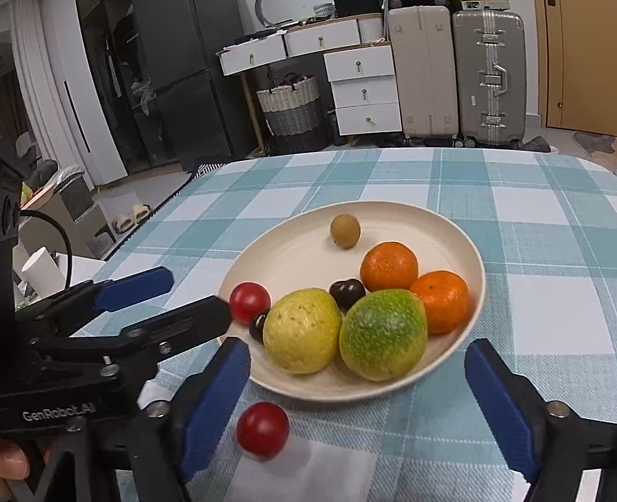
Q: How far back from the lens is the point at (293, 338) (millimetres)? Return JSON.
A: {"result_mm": 168}
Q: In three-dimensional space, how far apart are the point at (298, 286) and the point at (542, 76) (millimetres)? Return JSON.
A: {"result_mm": 2098}
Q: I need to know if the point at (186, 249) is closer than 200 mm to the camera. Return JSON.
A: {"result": false}
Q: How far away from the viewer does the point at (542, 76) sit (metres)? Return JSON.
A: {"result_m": 1.358}
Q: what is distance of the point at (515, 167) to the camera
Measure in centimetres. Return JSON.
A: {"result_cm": 34.0}
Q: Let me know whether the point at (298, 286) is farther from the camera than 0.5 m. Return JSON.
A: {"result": false}
